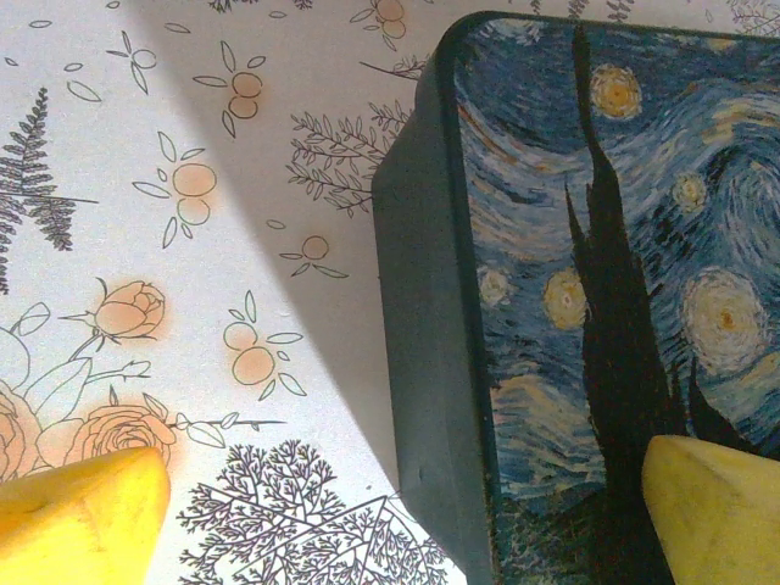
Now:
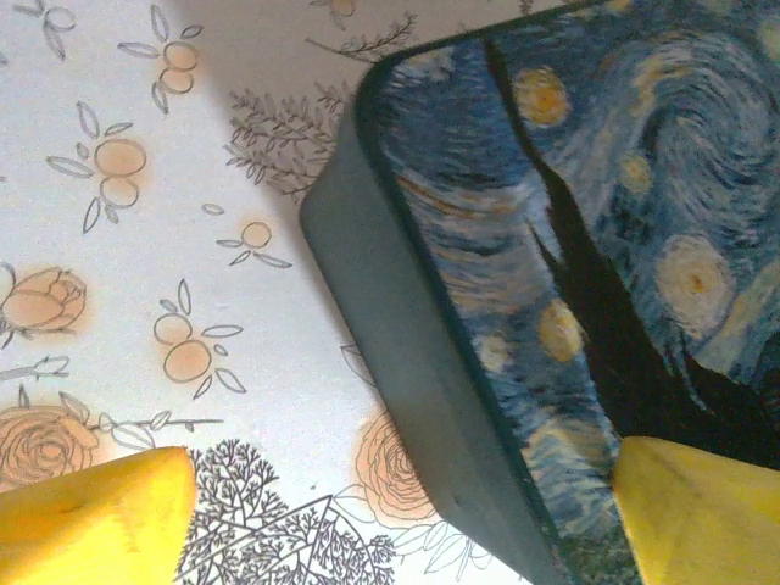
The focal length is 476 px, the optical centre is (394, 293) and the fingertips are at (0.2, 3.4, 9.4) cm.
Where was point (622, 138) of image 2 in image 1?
[686, 157]
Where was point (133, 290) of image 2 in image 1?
[205, 300]
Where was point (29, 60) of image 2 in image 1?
[119, 96]
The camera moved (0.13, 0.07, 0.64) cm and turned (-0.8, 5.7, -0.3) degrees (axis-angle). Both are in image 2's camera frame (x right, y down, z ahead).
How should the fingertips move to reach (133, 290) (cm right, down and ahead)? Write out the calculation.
Match in image 1: (205, 300)
Lens distortion: small, but the point shifts too little to triangulate reliably
Depth by eye ≈ 13.3 cm
Right of the camera = (x − centre x) × depth ÷ focal length = (133 − 394) × 13.3 ÷ 476 = -7.3 cm
Down from the camera = (y − centre y) × depth ÷ focal length = (290 − 293) × 13.3 ÷ 476 = -0.1 cm
Offset = (right, down, depth) − fingertips = (-7.3, -0.1, 13.3) − (0.2, 3.4, 9.4) = (-7.5, -3.5, 3.9) cm
Between the fingers? no
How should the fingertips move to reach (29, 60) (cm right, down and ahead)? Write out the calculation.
Match in image 1: (119, 96)
Lens distortion: small
With the camera's turn undone = (119, 96) rotated by (0.8, -5.7, 0.3) degrees = (51, 73)
Disparity in x = 51 − 29 = 22 px
Pixels from centre = 51 − 394 = -343 px
Depth = (focal length × move right − pixels from centre × move ahead) ÷ disparity = (476 × 0.13 − (-343) × 0.64) ÷ 22 = (61.88 − (-219.52)) ÷ 22 = 281.4 ÷ 22 = 12.8 cm
Right of the camera = (x − centre x) × depth ÷ focal length = (29 − 394) × 12.8 ÷ 476 = -9.8 cm
Down from the camera = (y − centre y) × depth ÷ focal length = (60 − 293) × 12.8 ÷ 476 = -6.3 cm
Offset = (right, down, depth) − fingertips = (-9.8, -6.3, 12.8) − (0.2, 3.4, 9.4) = (-10.0, -9.7, 3.4) cm
Between the fingers? no
